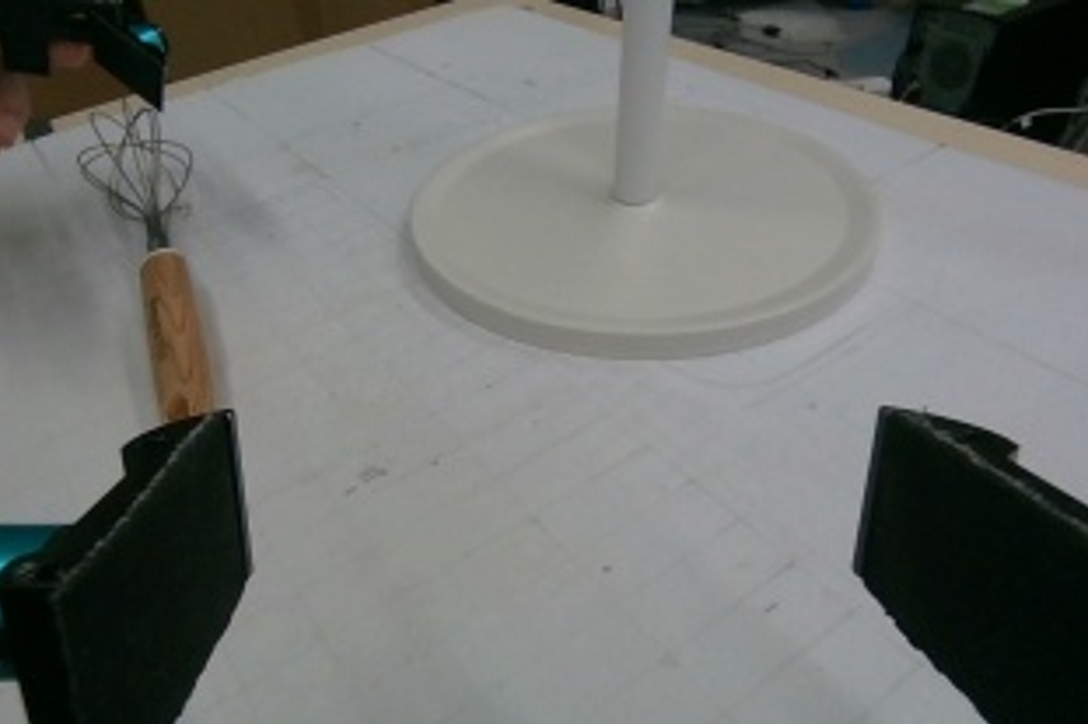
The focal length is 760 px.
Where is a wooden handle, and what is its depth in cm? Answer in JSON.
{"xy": [176, 337], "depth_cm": 28.7}
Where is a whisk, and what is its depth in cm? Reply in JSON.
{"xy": [134, 166], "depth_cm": 46.1}
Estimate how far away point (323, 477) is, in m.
0.254
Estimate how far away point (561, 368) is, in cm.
28.2
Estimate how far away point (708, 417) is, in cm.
25.6
